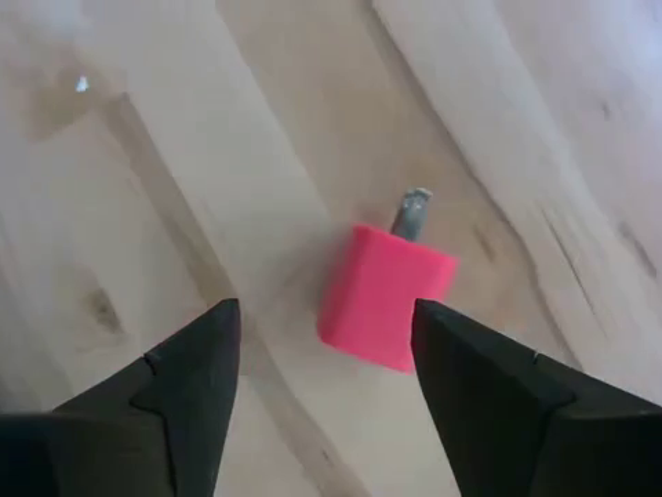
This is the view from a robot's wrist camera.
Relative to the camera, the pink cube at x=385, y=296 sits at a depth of 5.8 inches.
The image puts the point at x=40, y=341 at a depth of 6.4 inches.
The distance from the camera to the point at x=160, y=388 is 2.5 inches.
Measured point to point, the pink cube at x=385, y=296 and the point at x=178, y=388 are 3.7 inches apart.
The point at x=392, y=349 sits 5.9 inches from the camera.
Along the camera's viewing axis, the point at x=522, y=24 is 6.5 inches out.
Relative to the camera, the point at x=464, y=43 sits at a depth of 6.5 inches.
